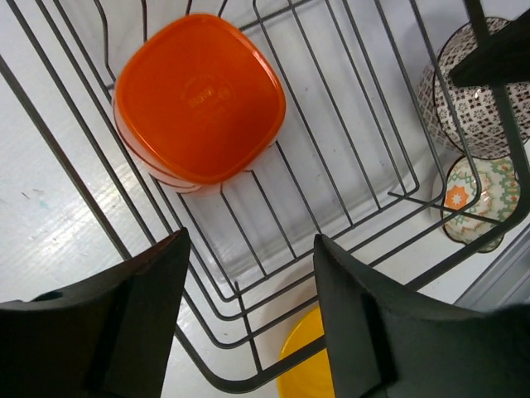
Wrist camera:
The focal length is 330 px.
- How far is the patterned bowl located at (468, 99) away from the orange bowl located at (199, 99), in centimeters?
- Between the patterned bowl located at (468, 99) and the orange bowl located at (199, 99), the distance is 24.7 centimetres.
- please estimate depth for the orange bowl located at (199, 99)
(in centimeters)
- Along the camera's viewing axis, the orange bowl located at (199, 99) is 17.6 centimetres out.
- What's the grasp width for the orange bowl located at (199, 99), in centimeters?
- The width across the orange bowl located at (199, 99) works out to 9.1 centimetres.
